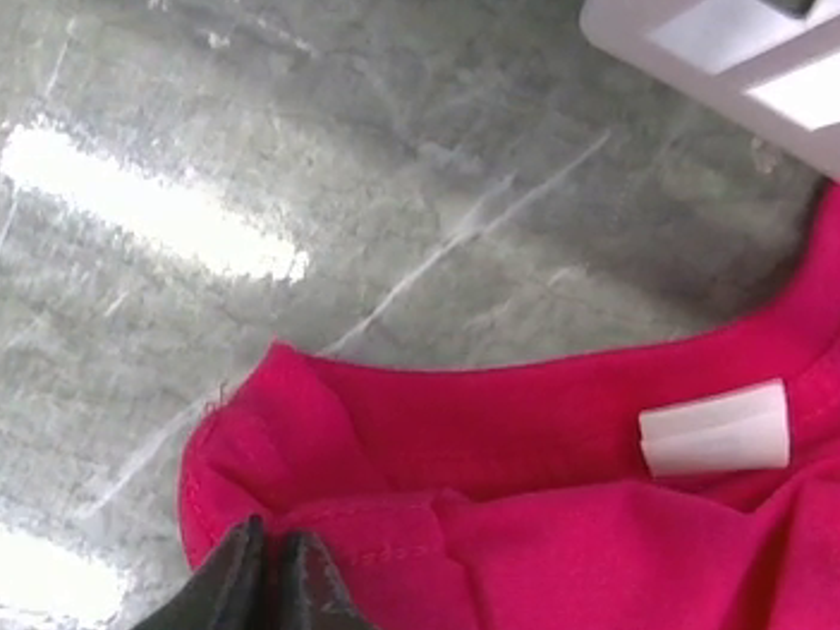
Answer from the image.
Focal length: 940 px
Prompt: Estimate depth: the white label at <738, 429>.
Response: It's about 0.181 m away.

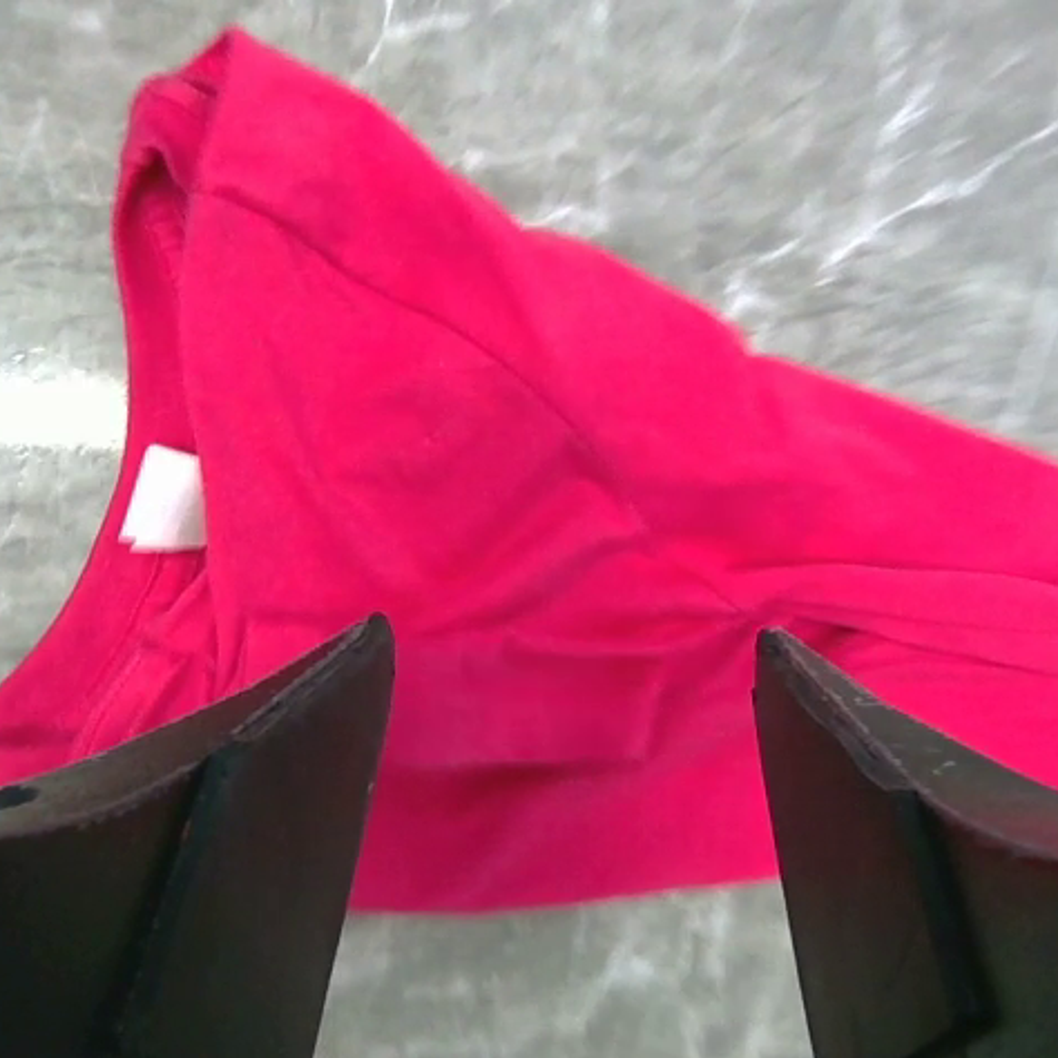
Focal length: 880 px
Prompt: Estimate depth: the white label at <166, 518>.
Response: It's about 0.227 m away.

